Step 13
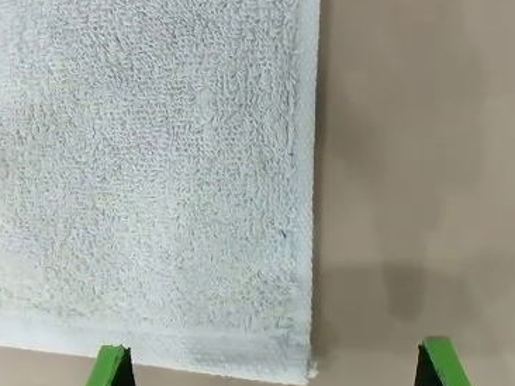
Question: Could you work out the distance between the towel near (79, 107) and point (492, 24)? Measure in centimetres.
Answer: 11.8

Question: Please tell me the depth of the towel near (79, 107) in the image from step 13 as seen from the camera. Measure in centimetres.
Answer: 14.4

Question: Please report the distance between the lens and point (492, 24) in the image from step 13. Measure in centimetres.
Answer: 11.9

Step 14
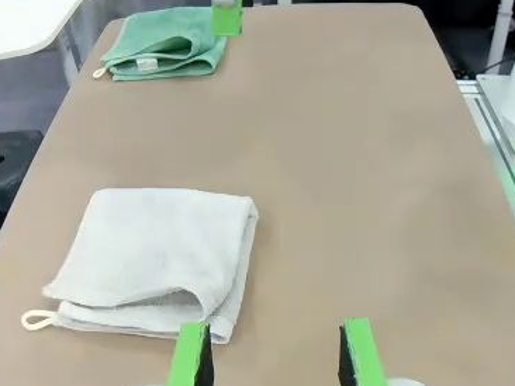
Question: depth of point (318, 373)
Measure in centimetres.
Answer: 41.8

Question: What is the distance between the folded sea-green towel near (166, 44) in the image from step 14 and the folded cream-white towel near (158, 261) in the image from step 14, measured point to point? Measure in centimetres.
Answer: 39.5

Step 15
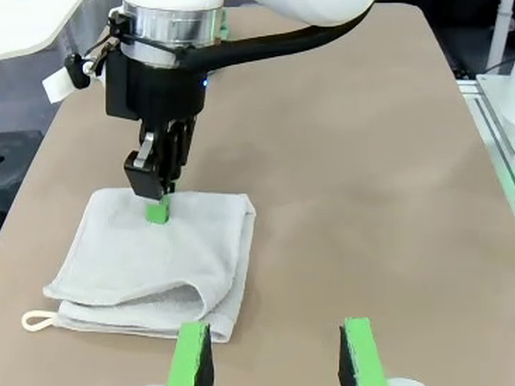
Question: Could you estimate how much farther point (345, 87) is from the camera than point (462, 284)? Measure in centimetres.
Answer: 24.7

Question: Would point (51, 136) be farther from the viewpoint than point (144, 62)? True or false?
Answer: True

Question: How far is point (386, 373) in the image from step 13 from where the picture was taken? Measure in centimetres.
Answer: 16.0

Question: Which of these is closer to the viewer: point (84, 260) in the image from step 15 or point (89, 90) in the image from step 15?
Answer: point (84, 260) in the image from step 15

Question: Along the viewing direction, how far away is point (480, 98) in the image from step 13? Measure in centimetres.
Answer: 12.7

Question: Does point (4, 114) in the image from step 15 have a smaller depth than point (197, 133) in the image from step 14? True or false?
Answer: False

